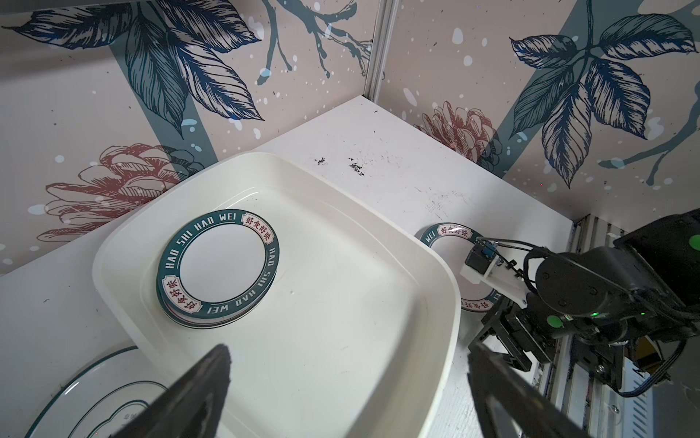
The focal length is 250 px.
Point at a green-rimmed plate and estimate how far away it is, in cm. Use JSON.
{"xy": [217, 266], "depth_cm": 41.3}
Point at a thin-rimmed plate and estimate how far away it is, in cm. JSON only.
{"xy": [110, 393], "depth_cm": 31.0}
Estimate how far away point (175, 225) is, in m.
0.42
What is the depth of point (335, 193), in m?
0.45
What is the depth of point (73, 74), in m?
0.34
